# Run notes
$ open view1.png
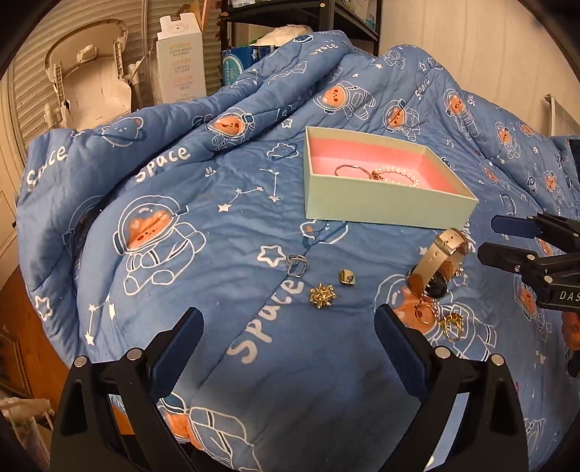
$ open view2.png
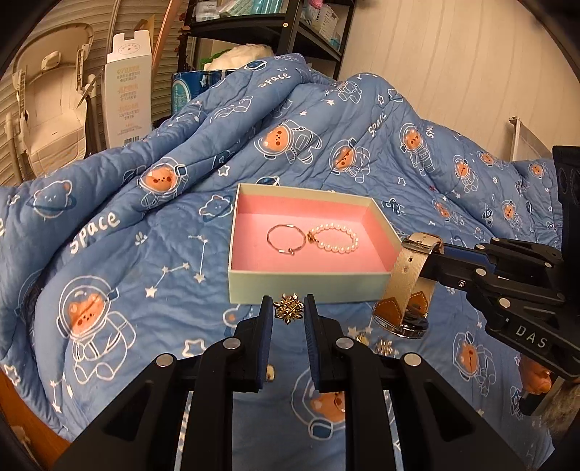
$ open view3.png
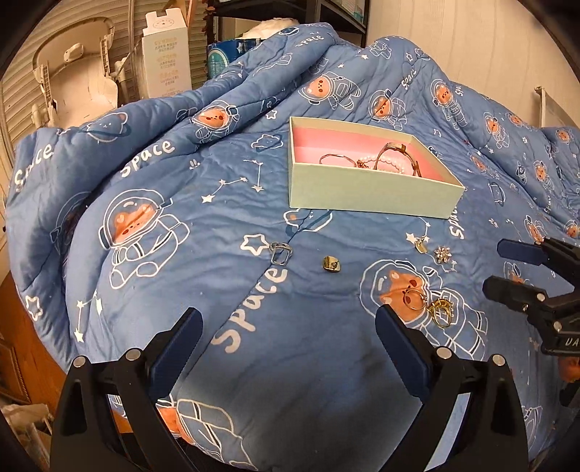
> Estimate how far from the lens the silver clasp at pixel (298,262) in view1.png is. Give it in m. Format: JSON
{"answer_m": 0.175}
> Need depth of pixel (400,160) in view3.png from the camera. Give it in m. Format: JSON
{"answer_m": 0.318}
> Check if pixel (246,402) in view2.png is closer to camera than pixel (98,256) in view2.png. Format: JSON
{"answer": true}
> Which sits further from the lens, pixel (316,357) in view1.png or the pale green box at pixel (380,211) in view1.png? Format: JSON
{"answer": "pale green box at pixel (380,211) in view1.png"}
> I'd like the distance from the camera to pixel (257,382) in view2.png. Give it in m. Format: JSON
{"answer_m": 0.066}
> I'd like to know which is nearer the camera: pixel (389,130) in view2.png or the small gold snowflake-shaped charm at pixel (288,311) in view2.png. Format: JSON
{"answer": "small gold snowflake-shaped charm at pixel (288,311) in view2.png"}
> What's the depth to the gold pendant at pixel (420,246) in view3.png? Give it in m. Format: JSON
{"answer_m": 0.190}
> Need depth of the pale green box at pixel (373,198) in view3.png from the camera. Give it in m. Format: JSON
{"answer_m": 0.204}
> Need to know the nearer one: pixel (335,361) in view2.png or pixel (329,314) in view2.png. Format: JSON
{"answer": "pixel (335,361) in view2.png"}
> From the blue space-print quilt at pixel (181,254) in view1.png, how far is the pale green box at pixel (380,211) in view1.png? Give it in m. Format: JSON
{"answer_m": 0.184}
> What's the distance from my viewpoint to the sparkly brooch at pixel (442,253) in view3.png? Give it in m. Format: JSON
{"answer_m": 0.177}
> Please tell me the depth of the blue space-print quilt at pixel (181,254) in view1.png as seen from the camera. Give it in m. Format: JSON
{"answer_m": 0.160}
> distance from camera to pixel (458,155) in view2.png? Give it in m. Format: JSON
{"answer_m": 0.449}
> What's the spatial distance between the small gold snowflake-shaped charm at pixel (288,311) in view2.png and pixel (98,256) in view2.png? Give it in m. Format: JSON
{"answer_m": 0.209}
